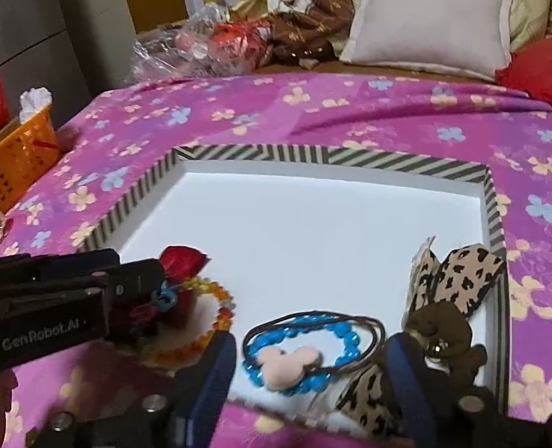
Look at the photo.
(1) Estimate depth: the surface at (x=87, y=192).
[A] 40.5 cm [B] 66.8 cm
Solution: A
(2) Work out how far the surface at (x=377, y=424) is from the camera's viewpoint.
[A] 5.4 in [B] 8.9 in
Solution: A
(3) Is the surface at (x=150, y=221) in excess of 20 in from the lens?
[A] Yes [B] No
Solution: B
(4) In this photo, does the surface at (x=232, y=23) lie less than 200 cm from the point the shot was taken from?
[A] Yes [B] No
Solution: A
